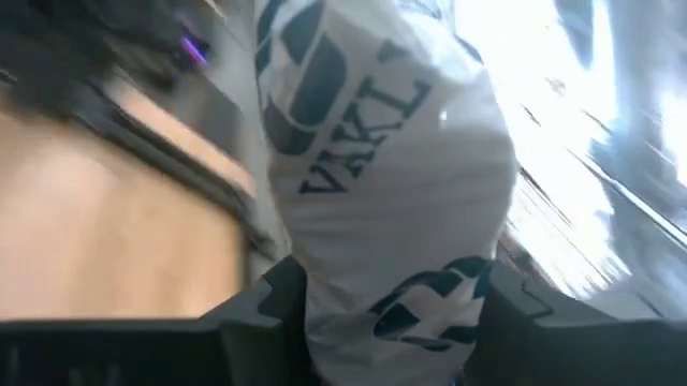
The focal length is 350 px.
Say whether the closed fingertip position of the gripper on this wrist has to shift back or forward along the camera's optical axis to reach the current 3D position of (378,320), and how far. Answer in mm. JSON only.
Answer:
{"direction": "back", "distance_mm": 42}

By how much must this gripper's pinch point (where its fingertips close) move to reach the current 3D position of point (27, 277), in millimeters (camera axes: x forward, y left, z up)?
(233, 321, -66)

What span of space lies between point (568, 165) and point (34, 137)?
419.8 cm

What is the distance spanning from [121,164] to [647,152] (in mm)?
4013

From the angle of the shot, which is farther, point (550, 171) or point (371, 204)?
point (550, 171)

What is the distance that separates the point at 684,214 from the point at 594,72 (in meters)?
1.475

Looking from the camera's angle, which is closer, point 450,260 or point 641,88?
point 450,260

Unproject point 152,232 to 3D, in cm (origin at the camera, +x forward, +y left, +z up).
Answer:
(50.0, 27.1, -5.8)

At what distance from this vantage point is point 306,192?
62 mm

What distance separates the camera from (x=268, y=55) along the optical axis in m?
0.057

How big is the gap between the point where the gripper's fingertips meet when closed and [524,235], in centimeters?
440.2

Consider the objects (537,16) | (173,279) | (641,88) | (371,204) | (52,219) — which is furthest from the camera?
(537,16)

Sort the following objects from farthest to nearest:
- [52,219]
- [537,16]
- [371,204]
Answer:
[537,16], [52,219], [371,204]

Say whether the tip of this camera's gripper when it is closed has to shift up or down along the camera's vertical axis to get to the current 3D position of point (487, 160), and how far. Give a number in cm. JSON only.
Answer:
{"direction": "up", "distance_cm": 2.4}

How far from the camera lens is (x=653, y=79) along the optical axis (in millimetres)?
2961

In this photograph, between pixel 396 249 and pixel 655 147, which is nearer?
pixel 396 249

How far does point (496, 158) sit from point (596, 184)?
423.5cm

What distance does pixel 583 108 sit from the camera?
3.392m

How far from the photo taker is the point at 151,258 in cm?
47.2

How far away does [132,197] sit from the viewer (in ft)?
1.657

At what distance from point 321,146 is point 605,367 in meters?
0.049

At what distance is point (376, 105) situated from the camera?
5.6 cm

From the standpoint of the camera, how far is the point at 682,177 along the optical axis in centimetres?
295.8

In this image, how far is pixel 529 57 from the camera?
143.96 inches

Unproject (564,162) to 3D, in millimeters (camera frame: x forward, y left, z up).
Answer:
(3627, -2335, 311)

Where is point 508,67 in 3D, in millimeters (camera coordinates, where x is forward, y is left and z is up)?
(3845, -1853, 1389)
